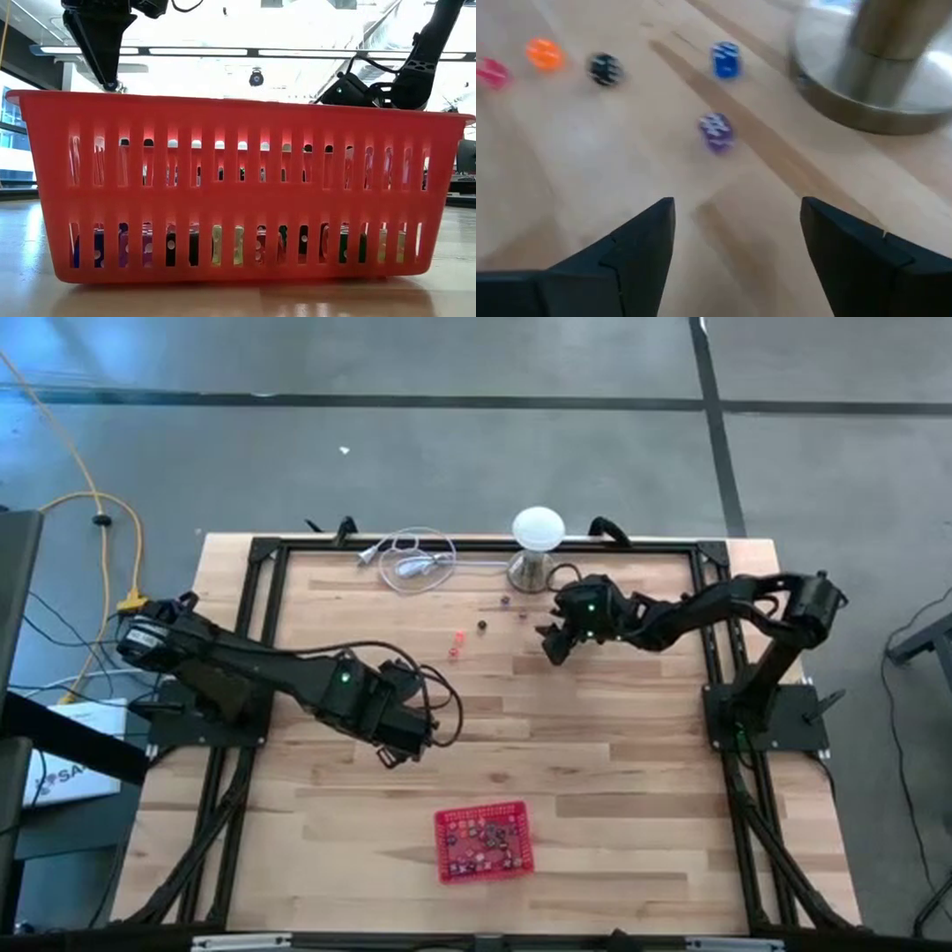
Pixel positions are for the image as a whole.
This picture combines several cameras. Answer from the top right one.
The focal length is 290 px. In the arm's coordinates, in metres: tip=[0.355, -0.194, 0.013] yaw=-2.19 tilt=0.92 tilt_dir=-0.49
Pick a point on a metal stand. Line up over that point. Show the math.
Metal stand: at (894, 65)
Going straight down, the gripper lands at: (748, 227)
Gap right in the picture ≈ 0.074 m
Gap up in the picture ≈ 0.066 m
Picture right, in the arm's axes = (cos(yaw), sin(yaw)) = (cos(-2.19), sin(-2.19)) = (-0.580, -0.814)
Picture up, in the arm's axes = (-sin(yaw), cos(yaw)) = (0.814, -0.580)
Move = gap right × picture right + gap up × picture up = 0.074 × (-0.580, -0.814) + 0.066 × (0.814, -0.580) = (0.011, -0.099) m
Goal = tip + move = (0.355, -0.194) + (0.011, -0.099) = (0.366, -0.293) m
Length of the move = √(0.011² + (-0.099)²) = 0.100 m
Lined up before moving (within 0.02 m)? 0.100 ≥ 0.02, so no
